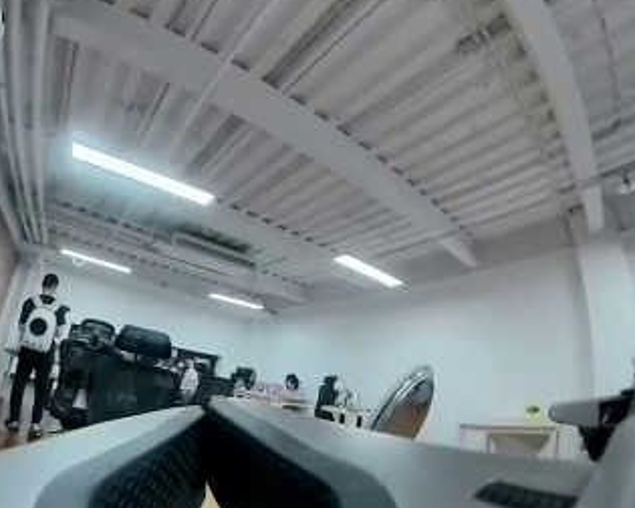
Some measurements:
[request] Looking at this photo, is pixel x=101, y=117 or pixel x=331, y=228 farther from where the picture was taken?
[reply] pixel x=331, y=228
[request] Looking at this photo, is pixel x=148, y=226 or pixel x=128, y=55 farther from where the picture was taken?
[reply] pixel x=148, y=226
[request] Looking at this photo, is pixel x=265, y=222 or pixel x=178, y=146 farther from where the picture was taken?
[reply] pixel x=265, y=222
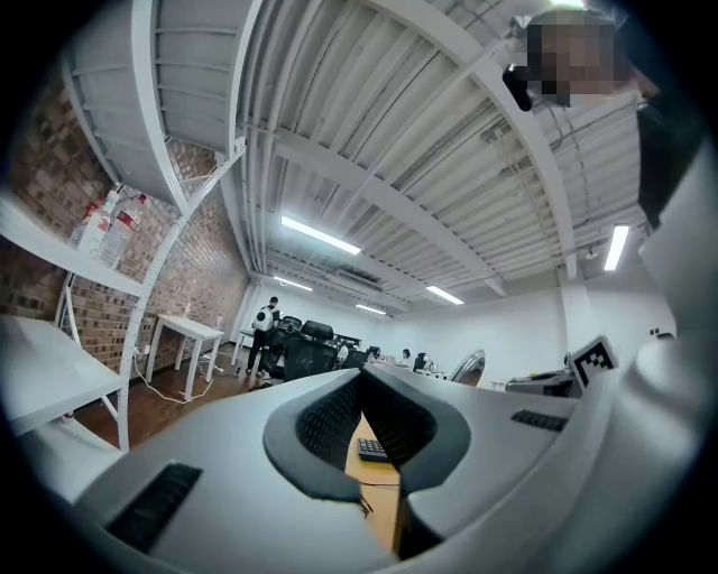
[request] Looking at this photo, is pixel x=503, y=322 or pixel x=245, y=168 farther from where the picture was taken?
[reply] pixel x=503, y=322
[request] Looking at this photo, is pixel x=355, y=155 or pixel x=513, y=265 farther from where the picture was taken?
[reply] pixel x=513, y=265
[request] Looking at this photo, is pixel x=258, y=297 or pixel x=401, y=224 farther from where the picture was taken?
[reply] pixel x=258, y=297
